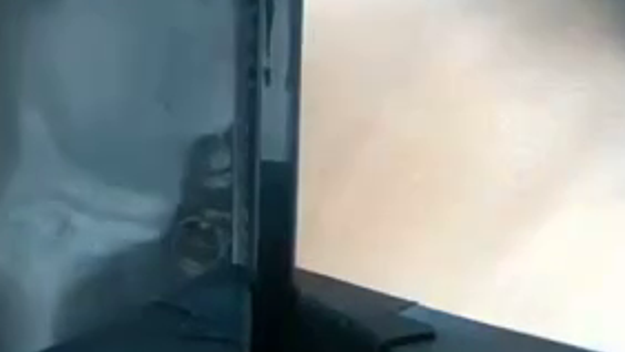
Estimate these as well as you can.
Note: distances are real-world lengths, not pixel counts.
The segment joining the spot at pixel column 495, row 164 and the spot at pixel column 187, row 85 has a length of 8.0cm.
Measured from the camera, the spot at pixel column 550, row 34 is 18.7cm away.
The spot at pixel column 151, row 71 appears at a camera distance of 18.0cm.
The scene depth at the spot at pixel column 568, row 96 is 18.8cm.
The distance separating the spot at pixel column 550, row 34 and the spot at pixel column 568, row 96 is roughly 1.6cm.
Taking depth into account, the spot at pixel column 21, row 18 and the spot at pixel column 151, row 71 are 3.8cm apart.
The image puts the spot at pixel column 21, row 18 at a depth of 17.9cm.
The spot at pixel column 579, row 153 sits 18.9cm from the camera.
